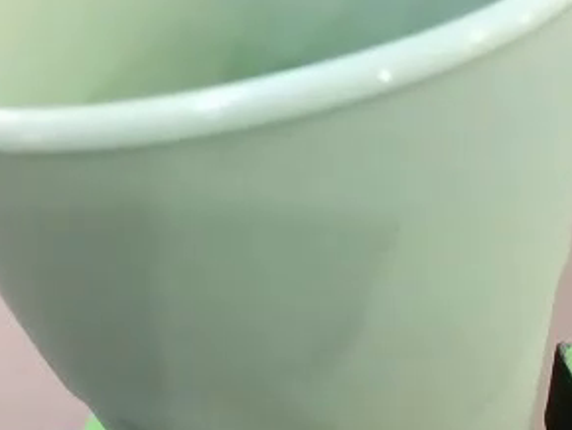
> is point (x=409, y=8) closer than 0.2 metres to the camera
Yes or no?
Yes
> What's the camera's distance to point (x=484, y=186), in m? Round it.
0.06 metres, roughly.
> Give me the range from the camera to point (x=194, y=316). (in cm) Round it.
The depth is 7 centimetres.
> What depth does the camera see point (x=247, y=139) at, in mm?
55 millimetres from the camera.
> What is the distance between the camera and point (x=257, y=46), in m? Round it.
It's roughly 0.12 metres from the lens.
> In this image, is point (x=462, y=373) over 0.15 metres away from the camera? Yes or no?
No
